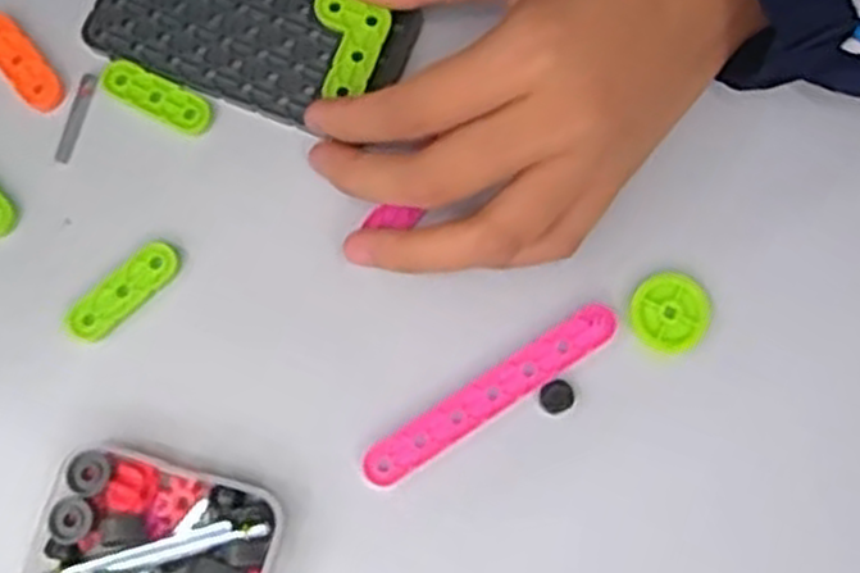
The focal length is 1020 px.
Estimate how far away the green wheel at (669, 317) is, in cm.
31.6
